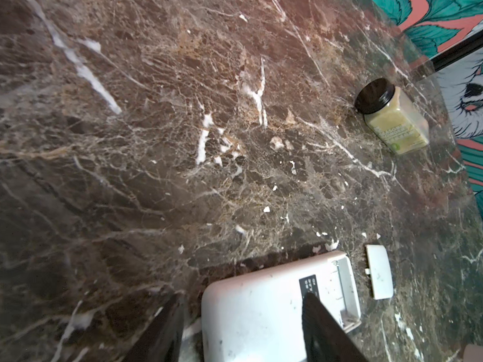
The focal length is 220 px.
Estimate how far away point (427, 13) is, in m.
0.527
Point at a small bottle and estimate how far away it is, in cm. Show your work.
Position in the image: (399, 125)
Edges: (367, 85), (417, 148)
Span in pixels = sqrt((417 - 367)^2 + (148 - 85)^2) = 80 px
Real span: about 10.9 cm
Distance = focal length * real span / span in pixels = 220 * 10.9 / 80 = 30.0 cm
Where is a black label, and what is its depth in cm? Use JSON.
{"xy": [309, 286], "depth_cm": 15.2}
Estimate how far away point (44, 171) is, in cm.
10.4
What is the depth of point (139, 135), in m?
0.132
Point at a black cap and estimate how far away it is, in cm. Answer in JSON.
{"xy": [375, 95], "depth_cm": 26.9}
